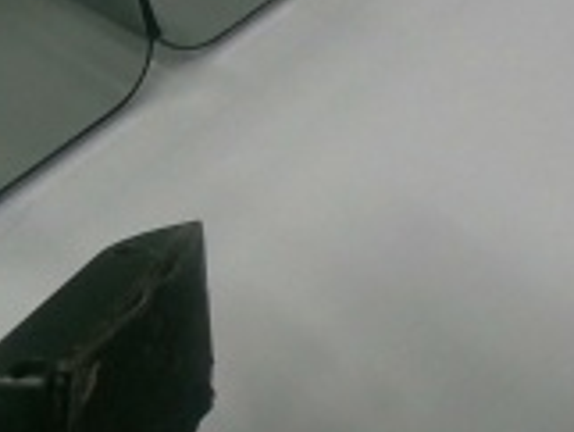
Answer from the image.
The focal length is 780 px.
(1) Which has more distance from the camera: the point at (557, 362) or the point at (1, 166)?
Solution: the point at (1, 166)
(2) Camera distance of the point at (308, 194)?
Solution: 15.1cm
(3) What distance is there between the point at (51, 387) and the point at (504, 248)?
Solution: 9.3cm
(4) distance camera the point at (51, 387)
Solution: 6.6cm
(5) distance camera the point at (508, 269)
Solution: 13.4cm
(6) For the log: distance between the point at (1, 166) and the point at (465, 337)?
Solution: 9.6cm
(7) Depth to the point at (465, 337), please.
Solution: 12.7cm
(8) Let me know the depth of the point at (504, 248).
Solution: 13.7cm
